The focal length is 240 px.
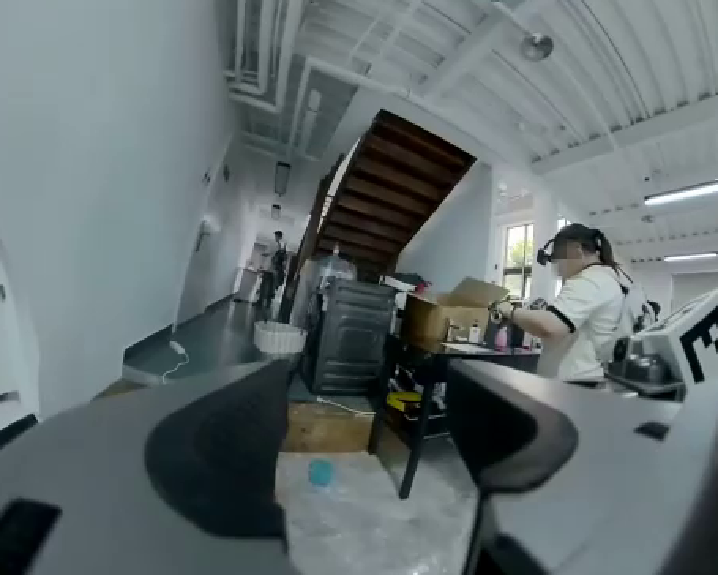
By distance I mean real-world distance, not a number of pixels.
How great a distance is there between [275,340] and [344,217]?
195.8 centimetres

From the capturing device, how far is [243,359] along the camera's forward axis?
191.6cm

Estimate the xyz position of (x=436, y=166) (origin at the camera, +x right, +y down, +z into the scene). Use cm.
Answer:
(87.4, -133.8, 236.1)

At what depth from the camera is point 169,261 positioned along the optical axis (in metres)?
1.59

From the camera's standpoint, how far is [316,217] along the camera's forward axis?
3.27m

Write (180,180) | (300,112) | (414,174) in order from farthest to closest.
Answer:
(414,174)
(300,112)
(180,180)

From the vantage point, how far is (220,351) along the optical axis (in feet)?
6.33

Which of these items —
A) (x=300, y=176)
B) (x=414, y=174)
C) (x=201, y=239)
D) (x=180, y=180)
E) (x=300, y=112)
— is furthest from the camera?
(x=300, y=176)

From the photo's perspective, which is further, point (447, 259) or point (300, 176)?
point (300, 176)

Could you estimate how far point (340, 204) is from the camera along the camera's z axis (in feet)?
8.86

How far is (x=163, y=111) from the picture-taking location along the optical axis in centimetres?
84.0

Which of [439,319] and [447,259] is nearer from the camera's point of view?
[439,319]

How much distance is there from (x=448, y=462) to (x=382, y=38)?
3117 mm

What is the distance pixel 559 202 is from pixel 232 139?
13.243 ft

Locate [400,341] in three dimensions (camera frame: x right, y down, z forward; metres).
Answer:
(0.236, 0.319, 1.374)

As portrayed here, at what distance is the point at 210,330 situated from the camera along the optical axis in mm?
2351

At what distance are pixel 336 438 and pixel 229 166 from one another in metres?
2.84

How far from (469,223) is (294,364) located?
7.292ft

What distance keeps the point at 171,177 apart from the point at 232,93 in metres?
1.02

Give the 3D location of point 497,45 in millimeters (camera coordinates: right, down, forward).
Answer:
(966, -1622, 969)

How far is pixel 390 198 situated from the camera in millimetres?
2664

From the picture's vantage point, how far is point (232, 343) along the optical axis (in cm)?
220.9

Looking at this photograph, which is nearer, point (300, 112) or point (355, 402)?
point (355, 402)
